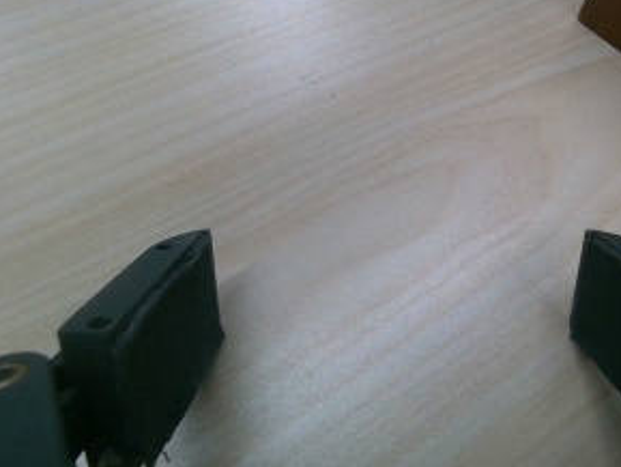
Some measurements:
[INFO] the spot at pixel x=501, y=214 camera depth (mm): 119
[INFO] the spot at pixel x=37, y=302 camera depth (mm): 114
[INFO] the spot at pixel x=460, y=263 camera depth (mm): 113
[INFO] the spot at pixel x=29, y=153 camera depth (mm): 135
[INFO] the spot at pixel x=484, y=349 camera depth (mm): 103
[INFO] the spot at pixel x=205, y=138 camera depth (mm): 133
